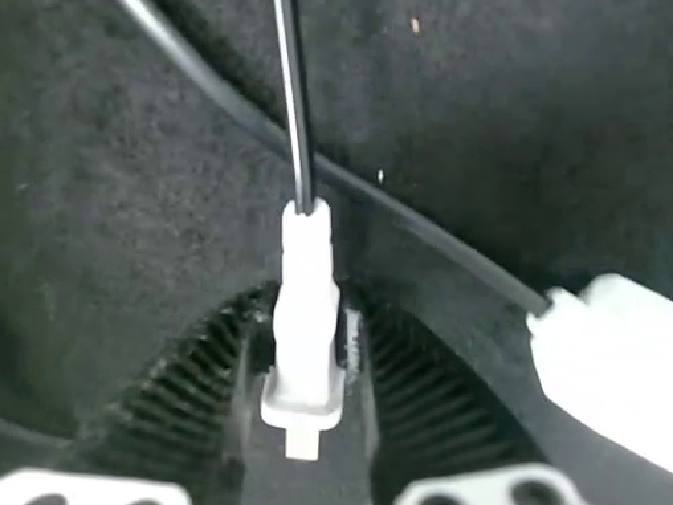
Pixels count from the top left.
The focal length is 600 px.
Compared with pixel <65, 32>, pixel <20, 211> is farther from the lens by 2.4cm.
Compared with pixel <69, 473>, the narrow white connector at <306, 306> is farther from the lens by 3.3cm.
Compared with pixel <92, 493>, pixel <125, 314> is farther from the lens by 6.8cm.
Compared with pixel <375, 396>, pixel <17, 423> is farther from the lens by 7.3cm.
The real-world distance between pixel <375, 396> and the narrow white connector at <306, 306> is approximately 2.4cm.
